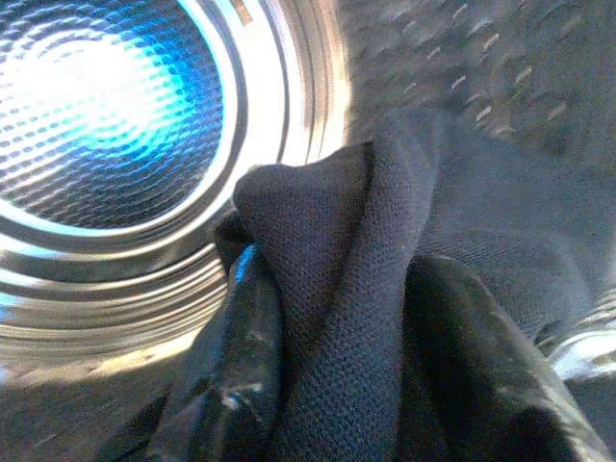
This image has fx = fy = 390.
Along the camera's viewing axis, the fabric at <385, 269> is 2.8 in out.
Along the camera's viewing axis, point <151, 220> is 19.0 in out.
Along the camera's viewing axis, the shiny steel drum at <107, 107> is 17.6 in out.
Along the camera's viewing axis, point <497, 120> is 13.9 in out.
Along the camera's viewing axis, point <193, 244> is 20.0 in out.
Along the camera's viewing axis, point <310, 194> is 3.3 in out.
